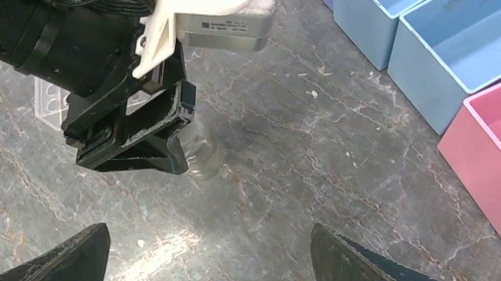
The gap from the gripper tips to the pale blue bin at (466, 38) is around 0.304 m.
Depth-wise, along the approach, the pink bin at (486, 144) lies in front of the fingers by 0.087 m.
In this image, the pink bin at (486, 144) sits on the gripper's right.
